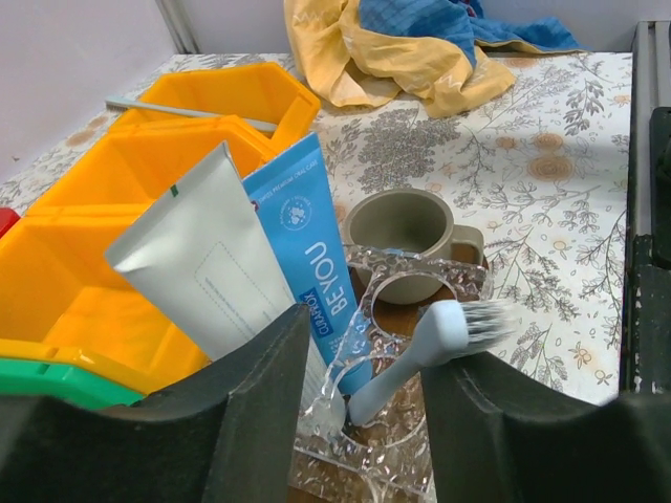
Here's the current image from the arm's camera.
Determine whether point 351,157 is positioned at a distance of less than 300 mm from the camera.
nope
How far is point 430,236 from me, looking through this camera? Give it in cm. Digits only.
29.6
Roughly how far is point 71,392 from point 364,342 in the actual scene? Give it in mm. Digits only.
176
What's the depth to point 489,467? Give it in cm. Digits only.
6.3
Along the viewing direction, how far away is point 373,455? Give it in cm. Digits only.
15.6
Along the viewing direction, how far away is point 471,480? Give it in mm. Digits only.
74
